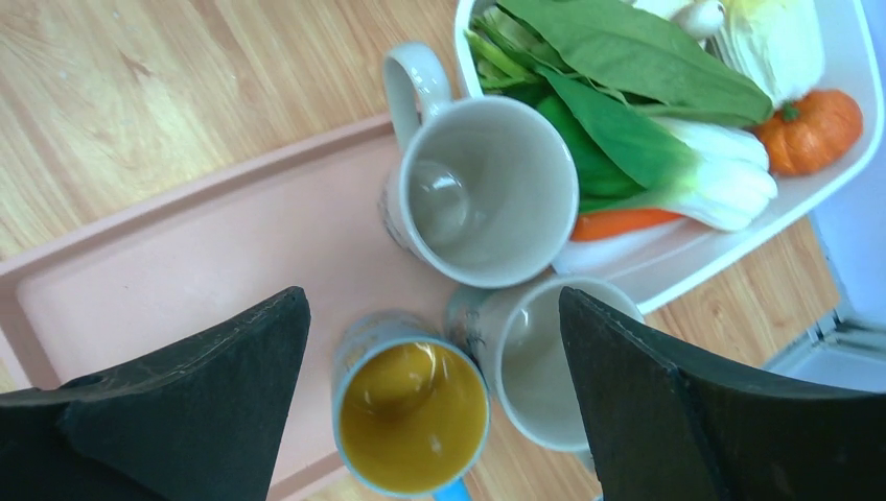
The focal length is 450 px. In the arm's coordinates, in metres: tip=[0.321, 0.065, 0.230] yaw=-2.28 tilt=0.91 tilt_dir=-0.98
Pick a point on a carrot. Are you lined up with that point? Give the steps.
Carrot: pixel (601, 224)
Going straight down, the gripper lands at: (350, 270)
Error right in the image ≈ 0.201 m
Error up in the image ≈ 0.033 m
Image right, in the arm's axes = (cos(yaw), sin(yaw)) = (cos(-2.28), sin(-2.28)) = (-0.651, -0.759)
Image up, in the arm's axes = (-sin(yaw), cos(yaw)) = (0.759, -0.651)
Move = error right × image right + error up × image up = 0.201 × (-0.651, -0.759) + 0.033 × (0.759, -0.651) = (-0.106, -0.174) m
Goal = tip + move = (0.321, 0.065) + (-0.106, -0.174) = (0.215, -0.109) m
Length of the move = √((-0.106)² + (-0.174)²) = 0.204 m
Lined up (within 0.02 m)? 0.204 ≥ 0.02, so no
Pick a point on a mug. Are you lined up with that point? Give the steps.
Mug: pixel (478, 204)
Going straight down, the gripper lands at: (350, 270)
Error right in the image ≈ 0.092 m
Error up in the image ≈ 0.048 m
Image right, in the arm's axes = (cos(yaw), sin(yaw)) = (cos(-2.28), sin(-2.28)) = (-0.651, -0.759)
Image up, in the arm's axes = (-sin(yaw), cos(yaw)) = (0.759, -0.651)
Move = error right × image right + error up × image up = 0.092 × (-0.651, -0.759) + 0.048 × (0.759, -0.651) = (-0.023, -0.101) m
Goal = tip + move = (0.321, 0.065) + (-0.023, -0.101) = (0.298, -0.036) m
Length of the move = √((-0.023)² + (-0.101)²) = 0.104 m
Lined up (within 0.02 m)? 0.104 ≥ 0.02, so no
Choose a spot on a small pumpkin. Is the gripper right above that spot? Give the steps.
Small pumpkin: pixel (810, 133)
Going straight down, the gripper lands at: (350, 270)
Error right in the image ≈ 0.382 m
Error up in the image ≈ 0.111 m
Image right, in the arm's axes = (cos(yaw), sin(yaw)) = (cos(-2.28), sin(-2.28)) = (-0.651, -0.759)
Image up, in the arm's axes = (-sin(yaw), cos(yaw)) = (0.759, -0.651)
Move = error right × image right + error up × image up = 0.382 × (-0.651, -0.759) + 0.111 × (0.759, -0.651) = (-0.164, -0.362) m
Goal = tip + move = (0.321, 0.065) + (-0.164, -0.362) = (0.157, -0.297) m
Length of the move = √((-0.164)² + (-0.362)²) = 0.397 m
Lined up (within 0.02 m)? 0.397 ≥ 0.02, so no
